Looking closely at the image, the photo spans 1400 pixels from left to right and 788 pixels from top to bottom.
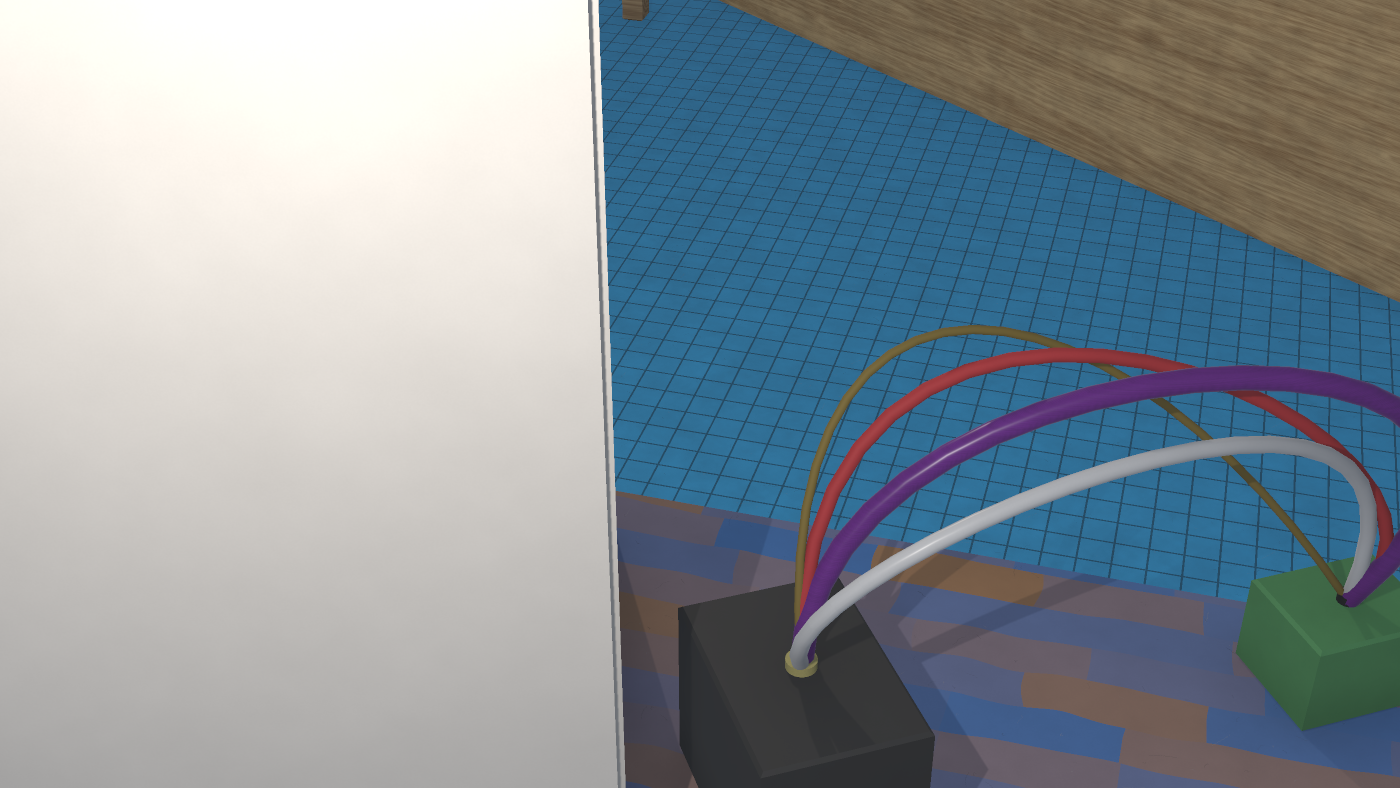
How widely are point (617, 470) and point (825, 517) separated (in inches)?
71.96

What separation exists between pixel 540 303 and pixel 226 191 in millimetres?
117

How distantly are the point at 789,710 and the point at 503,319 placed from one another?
0.30 metres

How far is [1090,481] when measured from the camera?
827 millimetres

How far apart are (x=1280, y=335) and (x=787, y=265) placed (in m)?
0.84

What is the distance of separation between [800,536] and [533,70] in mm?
345

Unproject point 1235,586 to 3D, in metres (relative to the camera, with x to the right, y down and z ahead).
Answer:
(0.733, 0.263, 2.476)

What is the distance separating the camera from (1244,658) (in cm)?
105.3

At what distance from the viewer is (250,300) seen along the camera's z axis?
65.3 centimetres

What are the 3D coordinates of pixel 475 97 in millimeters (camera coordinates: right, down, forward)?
(-76, -101, 614)

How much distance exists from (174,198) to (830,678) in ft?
1.38

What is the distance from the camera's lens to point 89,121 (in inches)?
24.03

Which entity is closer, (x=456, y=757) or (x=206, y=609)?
(x=206, y=609)

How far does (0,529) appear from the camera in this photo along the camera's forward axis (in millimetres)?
702

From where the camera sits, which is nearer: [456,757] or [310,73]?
[310,73]

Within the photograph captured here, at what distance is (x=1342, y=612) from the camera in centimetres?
100.5

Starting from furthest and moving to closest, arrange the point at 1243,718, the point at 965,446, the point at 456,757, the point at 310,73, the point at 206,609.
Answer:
the point at 1243,718 > the point at 965,446 > the point at 456,757 > the point at 206,609 > the point at 310,73

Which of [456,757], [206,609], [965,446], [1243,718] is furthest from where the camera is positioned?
[1243,718]

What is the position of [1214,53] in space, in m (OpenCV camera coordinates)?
(0.912, -0.604, 3.210)

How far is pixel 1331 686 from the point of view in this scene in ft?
3.26

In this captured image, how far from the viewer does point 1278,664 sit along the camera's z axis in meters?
1.02

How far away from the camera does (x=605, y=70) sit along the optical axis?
3911 millimetres
